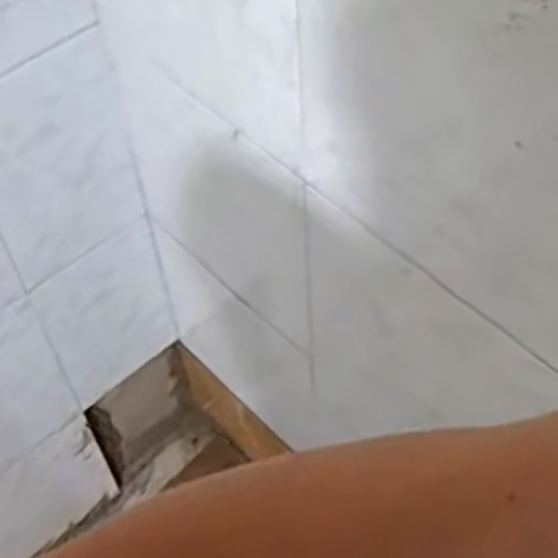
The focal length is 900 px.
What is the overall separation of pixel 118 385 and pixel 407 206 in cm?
82.8

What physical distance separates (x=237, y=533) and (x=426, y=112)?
15.35 inches

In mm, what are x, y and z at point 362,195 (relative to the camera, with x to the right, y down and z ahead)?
(68, -68, 727)

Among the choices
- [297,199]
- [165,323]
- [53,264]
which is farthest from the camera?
[165,323]

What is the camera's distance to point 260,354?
125.1 centimetres

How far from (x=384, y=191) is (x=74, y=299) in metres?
0.626

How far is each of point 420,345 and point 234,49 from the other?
0.297 meters

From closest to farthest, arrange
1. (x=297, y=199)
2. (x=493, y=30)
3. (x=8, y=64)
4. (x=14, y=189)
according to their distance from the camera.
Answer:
1. (x=493, y=30)
2. (x=297, y=199)
3. (x=8, y=64)
4. (x=14, y=189)

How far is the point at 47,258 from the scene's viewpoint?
111.8 centimetres

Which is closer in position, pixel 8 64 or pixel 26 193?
pixel 8 64

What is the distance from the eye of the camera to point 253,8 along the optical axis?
68.5 centimetres

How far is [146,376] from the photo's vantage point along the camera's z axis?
1.462 meters

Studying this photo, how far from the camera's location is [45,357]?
1.231 metres

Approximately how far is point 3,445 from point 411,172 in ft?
2.671

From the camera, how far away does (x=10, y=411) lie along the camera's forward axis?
4.019ft

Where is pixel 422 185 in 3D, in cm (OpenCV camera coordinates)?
(10.5, -6.8, 65.8)

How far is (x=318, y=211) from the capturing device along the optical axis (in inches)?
31.51

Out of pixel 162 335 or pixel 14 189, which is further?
pixel 162 335

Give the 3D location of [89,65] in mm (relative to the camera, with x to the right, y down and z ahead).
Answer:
(-203, -230, 968)

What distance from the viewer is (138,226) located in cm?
119.3

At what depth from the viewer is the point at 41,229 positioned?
1.081 meters

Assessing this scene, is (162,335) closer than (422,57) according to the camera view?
No
